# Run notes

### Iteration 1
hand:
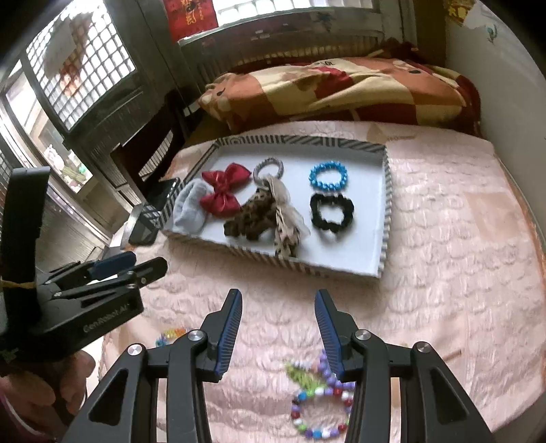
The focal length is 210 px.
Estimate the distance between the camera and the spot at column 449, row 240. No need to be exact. Approx. 21 centimeters
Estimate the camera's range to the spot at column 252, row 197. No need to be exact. Approx. 31 centimeters
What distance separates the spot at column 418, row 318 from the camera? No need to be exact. Approx. 18 centimeters

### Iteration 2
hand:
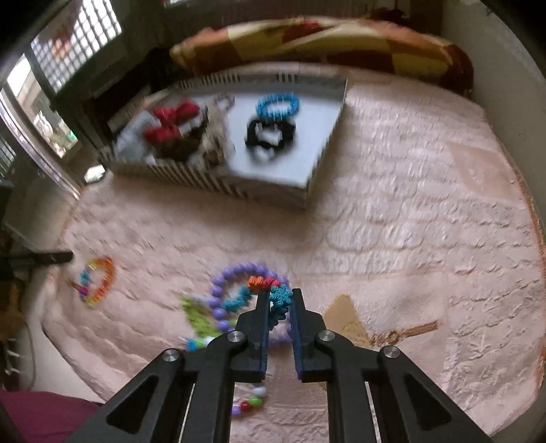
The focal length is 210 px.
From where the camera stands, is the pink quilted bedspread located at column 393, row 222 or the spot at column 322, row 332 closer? The spot at column 322, row 332
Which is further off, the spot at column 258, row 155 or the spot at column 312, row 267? The spot at column 258, row 155
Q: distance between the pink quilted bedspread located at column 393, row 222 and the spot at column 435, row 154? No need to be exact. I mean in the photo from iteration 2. Approx. 14 centimeters
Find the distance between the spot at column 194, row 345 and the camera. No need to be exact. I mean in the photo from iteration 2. Approx. 13 centimeters
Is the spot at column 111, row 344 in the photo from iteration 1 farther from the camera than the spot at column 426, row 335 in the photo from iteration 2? Yes
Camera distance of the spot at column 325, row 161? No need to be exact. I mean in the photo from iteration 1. Approx. 33 centimeters
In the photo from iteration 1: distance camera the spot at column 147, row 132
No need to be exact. Approx. 44 centimeters
